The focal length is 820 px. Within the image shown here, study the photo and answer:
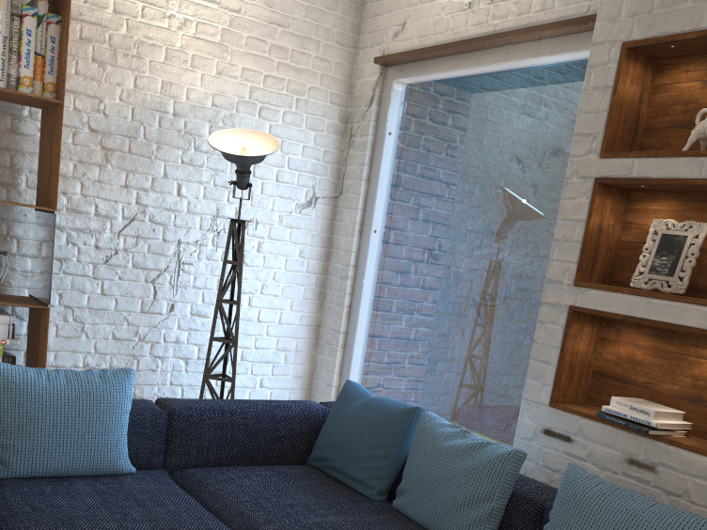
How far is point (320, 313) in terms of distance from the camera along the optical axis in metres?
4.69

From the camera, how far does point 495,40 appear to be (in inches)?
146

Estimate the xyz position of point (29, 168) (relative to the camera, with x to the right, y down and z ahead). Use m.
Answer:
(-1.45, -0.42, 3.79)

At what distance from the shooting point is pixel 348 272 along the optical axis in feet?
14.8

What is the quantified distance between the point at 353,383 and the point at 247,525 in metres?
1.01

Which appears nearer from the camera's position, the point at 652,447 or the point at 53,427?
the point at 652,447

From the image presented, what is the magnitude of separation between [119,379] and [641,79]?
2104mm

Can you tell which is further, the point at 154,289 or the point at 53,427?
the point at 154,289

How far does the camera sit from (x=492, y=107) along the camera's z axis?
3.86 m

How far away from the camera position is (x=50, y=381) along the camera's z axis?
2.80 m

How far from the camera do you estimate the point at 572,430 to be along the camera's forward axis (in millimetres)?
2865

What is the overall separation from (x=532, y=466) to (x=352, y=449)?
0.70 m

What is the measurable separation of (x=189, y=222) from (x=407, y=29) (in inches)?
56.0

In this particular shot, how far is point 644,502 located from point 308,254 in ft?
8.97

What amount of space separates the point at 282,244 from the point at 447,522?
2.19 metres

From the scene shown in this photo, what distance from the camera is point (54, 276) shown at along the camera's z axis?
12.7 ft

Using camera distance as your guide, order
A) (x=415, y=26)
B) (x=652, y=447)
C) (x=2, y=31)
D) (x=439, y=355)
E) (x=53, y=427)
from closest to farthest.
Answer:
1. (x=652, y=447)
2. (x=53, y=427)
3. (x=2, y=31)
4. (x=439, y=355)
5. (x=415, y=26)

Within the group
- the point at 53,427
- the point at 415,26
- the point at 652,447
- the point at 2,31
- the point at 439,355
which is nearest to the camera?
the point at 652,447

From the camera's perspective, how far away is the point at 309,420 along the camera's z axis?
11.5 ft

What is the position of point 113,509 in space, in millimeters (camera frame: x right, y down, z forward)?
(-776, 779, 2534)

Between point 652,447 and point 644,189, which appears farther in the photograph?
point 644,189

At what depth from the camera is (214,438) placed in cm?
327

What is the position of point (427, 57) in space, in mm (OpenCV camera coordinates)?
(348, -961, 4166)
